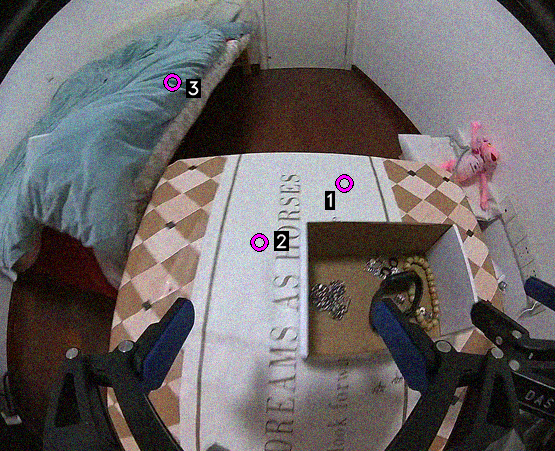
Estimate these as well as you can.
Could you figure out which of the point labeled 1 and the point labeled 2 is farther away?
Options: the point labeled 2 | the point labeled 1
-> the point labeled 1
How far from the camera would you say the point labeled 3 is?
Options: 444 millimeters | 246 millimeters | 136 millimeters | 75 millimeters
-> 444 millimeters
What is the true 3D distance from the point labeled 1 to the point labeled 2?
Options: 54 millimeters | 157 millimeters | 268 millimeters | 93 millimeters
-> 157 millimeters
